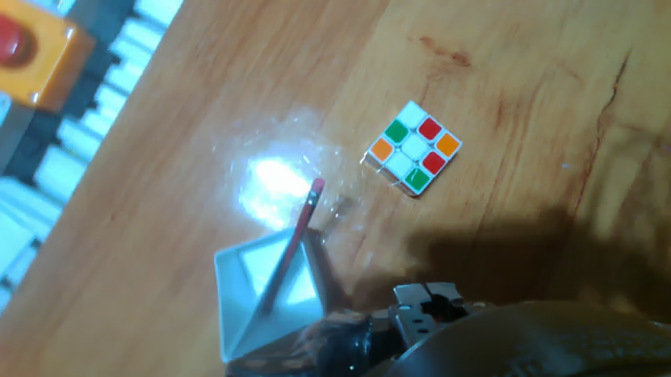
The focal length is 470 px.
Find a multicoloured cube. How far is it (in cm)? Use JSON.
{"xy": [415, 147], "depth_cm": 37.7}
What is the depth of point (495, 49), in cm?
43.6
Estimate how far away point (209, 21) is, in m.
0.434
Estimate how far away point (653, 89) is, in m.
0.437
